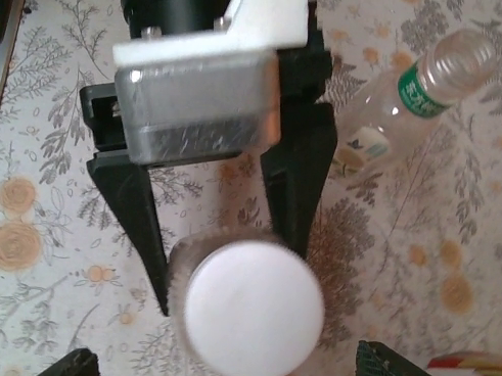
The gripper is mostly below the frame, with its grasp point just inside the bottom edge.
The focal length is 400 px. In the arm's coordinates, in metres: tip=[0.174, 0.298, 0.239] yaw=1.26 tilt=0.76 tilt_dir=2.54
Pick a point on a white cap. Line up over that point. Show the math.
White cap: at (254, 300)
Where the gripper would land: (215, 360)
Gap right in the picture ≈ 0.010 m
Gap up in the picture ≈ 0.016 m
Picture right, in the arm's axes = (cos(yaw), sin(yaw)) = (cos(1.26), sin(1.26)) = (0.306, 0.952)
Picture up, in the arm's axes = (-sin(yaw), cos(yaw)) = (-0.952, 0.306)
Move = gap right × picture right + gap up × picture up = 0.010 × (0.306, 0.952) + 0.016 × (-0.952, 0.306) = (-0.012, 0.014) m
Target = tip + move = (0.174, 0.298) + (-0.012, 0.014) = (0.162, 0.312) m
Distance to move = √((-0.012)² + 0.014²) = 0.018 m
Lined up to begin with (within 0.02 m)? 0.018 < 0.02, so yes
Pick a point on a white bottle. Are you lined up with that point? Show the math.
White bottle: at (395, 111)
Where the gripper would land: (215, 360)
Gap right in the picture ≈ 0.160 m
Gap up in the picture ≈ 0.159 m
Picture right, in the arm's axes = (cos(yaw), sin(yaw)) = (cos(1.26), sin(1.26)) = (0.306, 0.952)
Picture up, in the arm's axes = (-sin(yaw), cos(yaw)) = (-0.952, 0.306)
Move = gap right × picture right + gap up × picture up = 0.160 × (0.306, 0.952) + 0.159 × (-0.952, 0.306) = (-0.102, 0.201) m
Target = tip + move = (0.174, 0.298) + (-0.102, 0.201) = (0.072, 0.499) m
Distance to move = √((-0.102)² + 0.201²) = 0.225 m
Lined up (within 0.02 m)? 0.225 ≥ 0.02, so no
